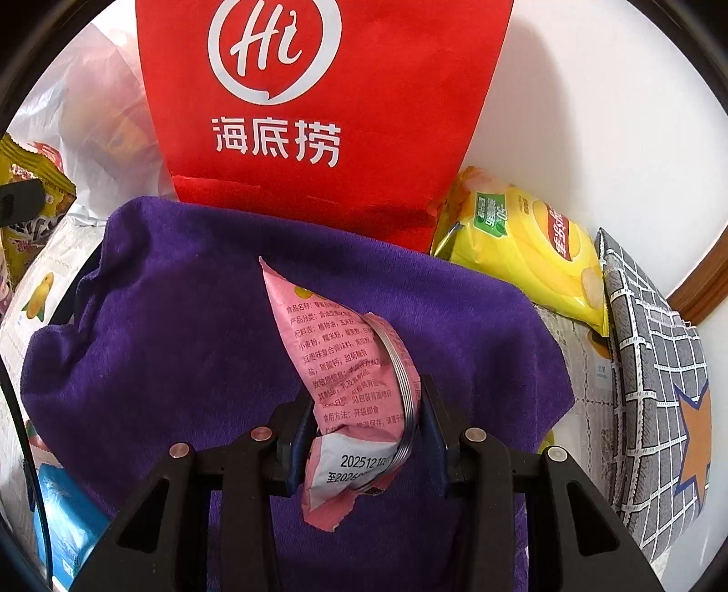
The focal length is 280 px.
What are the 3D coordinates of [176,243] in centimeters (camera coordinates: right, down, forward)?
(-15.7, -5.4, 18.5)

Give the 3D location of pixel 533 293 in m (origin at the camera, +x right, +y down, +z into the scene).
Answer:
(0.124, -0.012, 0.187)

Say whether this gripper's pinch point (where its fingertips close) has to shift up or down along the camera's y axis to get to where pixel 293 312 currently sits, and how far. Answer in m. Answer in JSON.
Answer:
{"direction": "up", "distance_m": 0.036}

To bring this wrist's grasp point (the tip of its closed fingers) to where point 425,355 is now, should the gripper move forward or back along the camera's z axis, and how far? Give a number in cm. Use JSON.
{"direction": "forward", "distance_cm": 3.6}

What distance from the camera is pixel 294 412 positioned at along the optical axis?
0.085 meters

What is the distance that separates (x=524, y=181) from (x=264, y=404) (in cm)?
29.3

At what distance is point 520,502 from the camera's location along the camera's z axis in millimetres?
95

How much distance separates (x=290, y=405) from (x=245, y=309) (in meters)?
0.102

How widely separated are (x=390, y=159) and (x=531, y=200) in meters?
0.152

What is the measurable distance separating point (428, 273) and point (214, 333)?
0.456ft

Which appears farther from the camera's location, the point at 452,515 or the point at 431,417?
the point at 452,515

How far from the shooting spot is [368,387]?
0.276ft

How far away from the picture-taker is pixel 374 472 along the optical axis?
7.9 cm

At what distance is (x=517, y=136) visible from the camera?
198 mm

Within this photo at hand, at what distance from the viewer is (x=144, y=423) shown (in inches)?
4.63

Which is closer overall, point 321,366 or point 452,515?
point 321,366

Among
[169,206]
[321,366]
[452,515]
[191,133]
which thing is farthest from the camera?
[169,206]

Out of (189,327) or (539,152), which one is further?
(539,152)

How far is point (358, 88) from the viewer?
0.334ft

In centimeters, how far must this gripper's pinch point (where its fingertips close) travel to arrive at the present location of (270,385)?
5.9

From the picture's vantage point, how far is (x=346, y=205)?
163 mm

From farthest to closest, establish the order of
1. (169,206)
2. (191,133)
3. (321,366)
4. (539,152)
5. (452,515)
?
(539,152), (169,206), (191,133), (452,515), (321,366)

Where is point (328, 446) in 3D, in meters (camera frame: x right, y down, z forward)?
(-0.012, 0.038, 0.071)

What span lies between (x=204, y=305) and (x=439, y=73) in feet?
0.623

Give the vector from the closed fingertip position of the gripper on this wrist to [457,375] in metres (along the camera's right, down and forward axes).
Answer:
(0.051, 0.002, 0.030)

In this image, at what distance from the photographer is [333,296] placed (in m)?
0.180

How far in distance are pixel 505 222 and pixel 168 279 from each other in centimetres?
25.6
